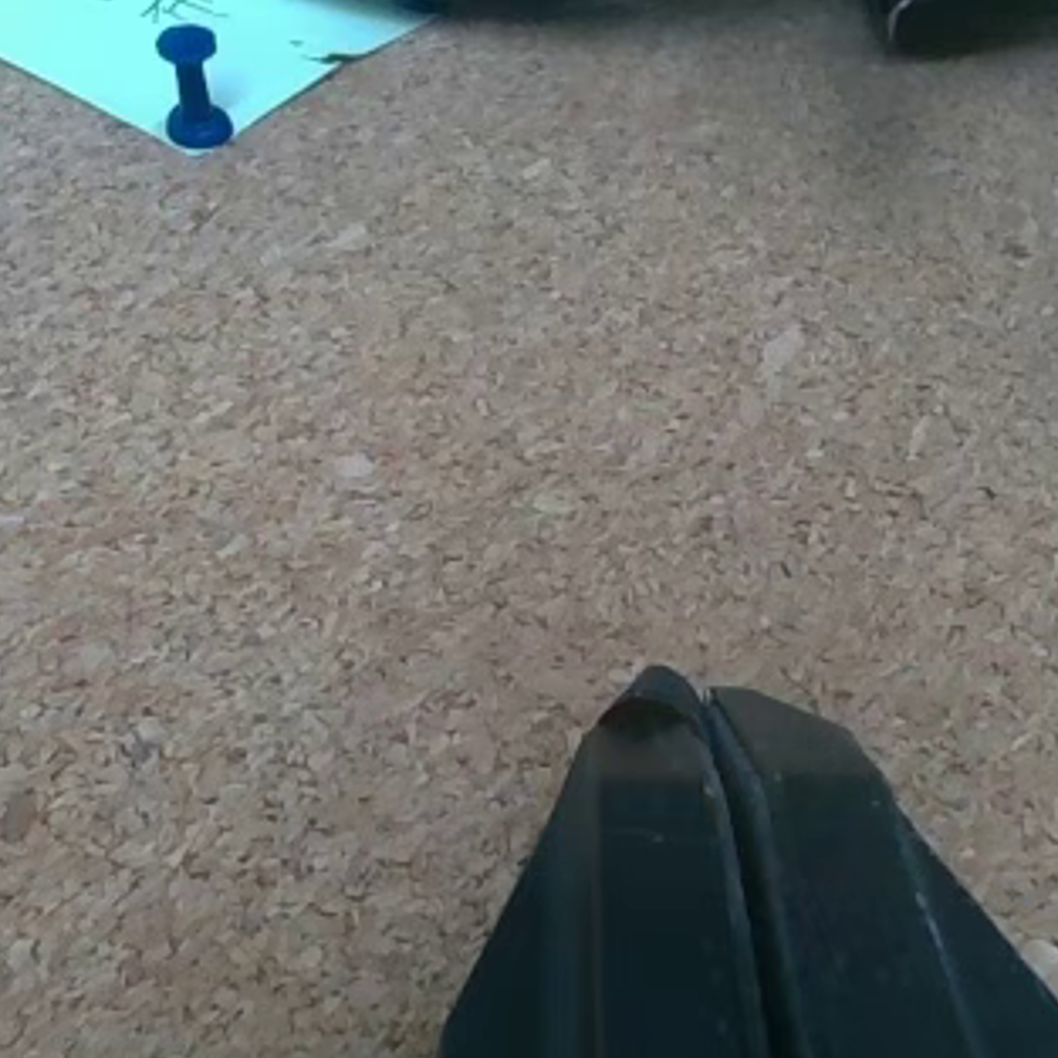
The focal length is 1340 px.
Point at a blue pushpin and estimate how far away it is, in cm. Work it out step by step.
Position in the image: (197, 119)
Edge pixels: (187, 24), (201, 145)
Apparent size = sqrt((201 - 187)**2 + (145 - 24)**2) = 122 px
Actual size ~ 1.4 cm
Depth = focal length * actual size / apparent size = 1340 * 1.4 / 122 = 15.4 cm
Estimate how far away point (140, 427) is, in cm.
12.7
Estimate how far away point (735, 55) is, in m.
0.178
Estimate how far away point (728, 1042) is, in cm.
6.4
